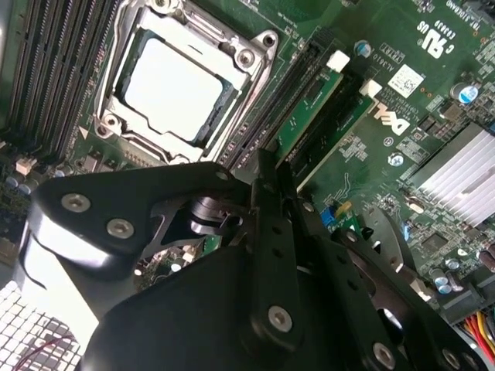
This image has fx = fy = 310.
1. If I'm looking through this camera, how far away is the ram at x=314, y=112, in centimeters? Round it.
14 cm
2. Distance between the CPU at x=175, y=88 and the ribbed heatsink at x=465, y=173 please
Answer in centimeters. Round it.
16 cm
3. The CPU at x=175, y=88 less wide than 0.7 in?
no
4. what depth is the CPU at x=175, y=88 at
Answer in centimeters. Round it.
16 cm
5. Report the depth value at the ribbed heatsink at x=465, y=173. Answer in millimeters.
158 mm
